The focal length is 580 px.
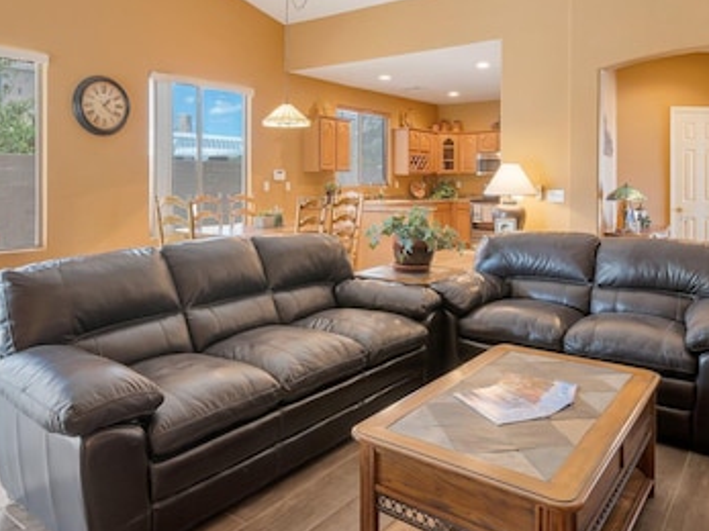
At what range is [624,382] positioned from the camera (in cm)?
230

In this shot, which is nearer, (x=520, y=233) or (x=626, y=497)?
(x=626, y=497)

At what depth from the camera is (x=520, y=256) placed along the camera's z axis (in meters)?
3.94

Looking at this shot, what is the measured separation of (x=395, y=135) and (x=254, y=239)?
247 inches

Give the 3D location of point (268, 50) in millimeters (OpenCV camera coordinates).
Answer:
(-1106, -2779, 7082)

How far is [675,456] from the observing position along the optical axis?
2.85 meters

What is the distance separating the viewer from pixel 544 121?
18.2ft

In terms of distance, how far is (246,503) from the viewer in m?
2.40

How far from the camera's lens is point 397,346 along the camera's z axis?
121 inches

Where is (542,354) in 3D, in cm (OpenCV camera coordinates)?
(84, 38, 268)

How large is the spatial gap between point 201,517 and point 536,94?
190 inches

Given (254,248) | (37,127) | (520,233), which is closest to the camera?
(254,248)

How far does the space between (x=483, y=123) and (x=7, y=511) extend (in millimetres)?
9246

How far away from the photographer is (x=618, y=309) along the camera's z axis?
3.49 metres

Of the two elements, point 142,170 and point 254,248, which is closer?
point 254,248

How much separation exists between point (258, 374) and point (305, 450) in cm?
44

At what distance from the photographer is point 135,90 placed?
576 centimetres

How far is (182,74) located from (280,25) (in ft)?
5.77

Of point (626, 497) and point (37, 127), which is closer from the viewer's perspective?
point (626, 497)

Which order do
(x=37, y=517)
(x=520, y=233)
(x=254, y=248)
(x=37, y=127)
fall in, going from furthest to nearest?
(x=37, y=127)
(x=520, y=233)
(x=254, y=248)
(x=37, y=517)

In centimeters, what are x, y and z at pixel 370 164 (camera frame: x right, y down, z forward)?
(26, -170, 937)

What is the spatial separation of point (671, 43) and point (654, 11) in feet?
1.04

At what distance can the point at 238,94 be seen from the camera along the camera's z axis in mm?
6823
